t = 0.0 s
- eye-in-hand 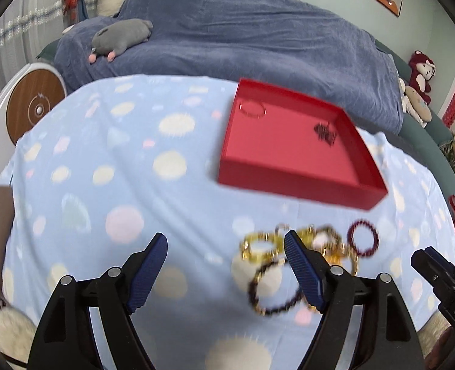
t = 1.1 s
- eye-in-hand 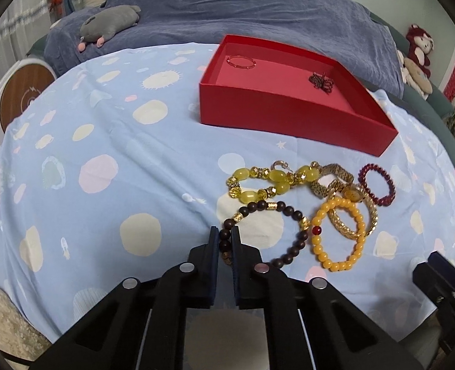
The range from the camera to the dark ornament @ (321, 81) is 273 millimeters.
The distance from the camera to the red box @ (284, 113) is 165 millimeters.
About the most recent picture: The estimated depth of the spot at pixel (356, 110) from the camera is 238 millimeters.
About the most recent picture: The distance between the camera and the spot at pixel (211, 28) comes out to 648 millimeters.
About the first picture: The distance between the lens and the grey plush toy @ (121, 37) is 649 millimeters.
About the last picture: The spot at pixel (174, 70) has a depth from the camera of 266 millimeters.
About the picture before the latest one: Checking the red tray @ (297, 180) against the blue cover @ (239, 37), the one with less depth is the red tray.
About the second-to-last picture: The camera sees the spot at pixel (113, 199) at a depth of 191 millimeters.
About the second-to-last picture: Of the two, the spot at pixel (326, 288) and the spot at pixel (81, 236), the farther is the spot at pixel (81, 236).
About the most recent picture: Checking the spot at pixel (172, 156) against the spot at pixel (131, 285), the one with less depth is the spot at pixel (131, 285).
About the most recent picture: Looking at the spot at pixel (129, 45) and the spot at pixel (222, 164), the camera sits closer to the spot at pixel (222, 164).
